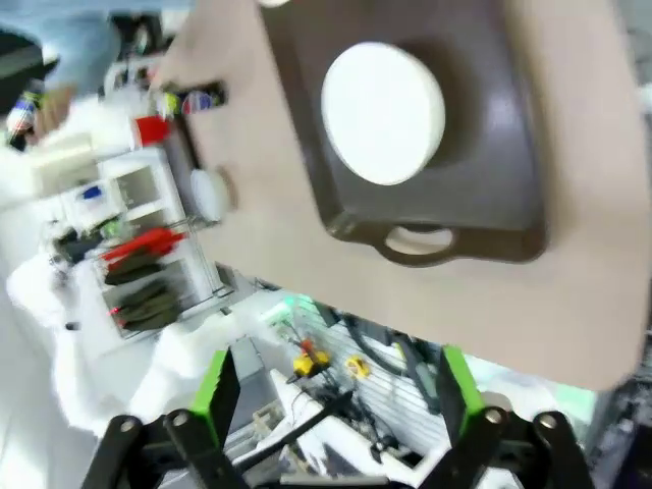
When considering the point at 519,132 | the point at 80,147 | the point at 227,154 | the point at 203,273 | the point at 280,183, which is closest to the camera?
the point at 519,132

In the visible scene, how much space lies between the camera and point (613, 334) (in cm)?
22.8

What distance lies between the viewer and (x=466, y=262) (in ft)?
1.10

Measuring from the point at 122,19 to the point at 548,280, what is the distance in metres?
3.49

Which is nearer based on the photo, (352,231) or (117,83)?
(352,231)

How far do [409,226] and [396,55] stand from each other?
183 millimetres

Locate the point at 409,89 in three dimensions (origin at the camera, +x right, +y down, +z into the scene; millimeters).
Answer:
(54, -114, 237)

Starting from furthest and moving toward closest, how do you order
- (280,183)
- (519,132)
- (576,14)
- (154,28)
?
(154,28) → (280,183) → (519,132) → (576,14)

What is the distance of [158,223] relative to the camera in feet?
13.44

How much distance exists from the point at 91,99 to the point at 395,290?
14.747ft

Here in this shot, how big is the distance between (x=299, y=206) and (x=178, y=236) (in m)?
4.02

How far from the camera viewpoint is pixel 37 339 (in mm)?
3197

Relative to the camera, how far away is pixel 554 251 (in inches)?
9.99

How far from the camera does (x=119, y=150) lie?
12.040 feet

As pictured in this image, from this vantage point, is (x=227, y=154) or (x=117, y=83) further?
(x=117, y=83)

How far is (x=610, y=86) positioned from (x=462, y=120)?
128 mm

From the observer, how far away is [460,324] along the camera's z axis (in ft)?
1.22

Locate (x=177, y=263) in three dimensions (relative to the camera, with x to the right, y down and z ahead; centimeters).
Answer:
(-190.0, 13.1, 431.0)

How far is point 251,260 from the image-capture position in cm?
78.9

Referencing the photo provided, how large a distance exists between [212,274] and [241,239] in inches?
159.43

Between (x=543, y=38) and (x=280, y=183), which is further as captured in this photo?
(x=280, y=183)

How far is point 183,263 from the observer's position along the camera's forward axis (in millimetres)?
4361

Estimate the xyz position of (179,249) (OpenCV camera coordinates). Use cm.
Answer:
(-187.3, -4.5, 431.5)
